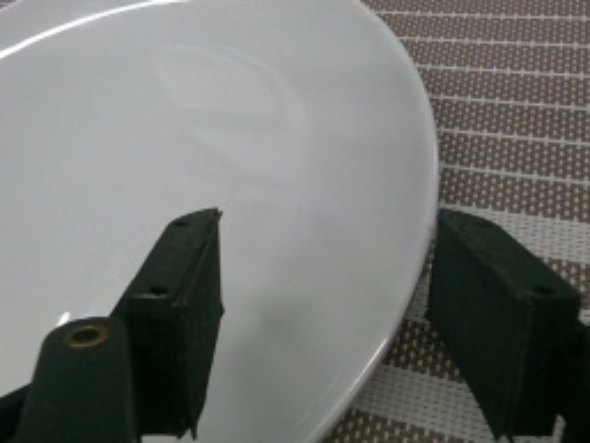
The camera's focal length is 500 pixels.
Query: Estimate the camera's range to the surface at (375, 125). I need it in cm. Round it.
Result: 14 centimetres or so.
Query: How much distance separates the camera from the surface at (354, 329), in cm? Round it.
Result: It's about 9 centimetres away.
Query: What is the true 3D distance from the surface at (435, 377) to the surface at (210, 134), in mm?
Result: Around 96 millimetres.
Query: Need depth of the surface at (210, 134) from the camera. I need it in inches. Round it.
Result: About 6 inches from the camera.
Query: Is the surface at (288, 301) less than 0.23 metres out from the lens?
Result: Yes.
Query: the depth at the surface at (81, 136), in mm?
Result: Maybe 168 millimetres.
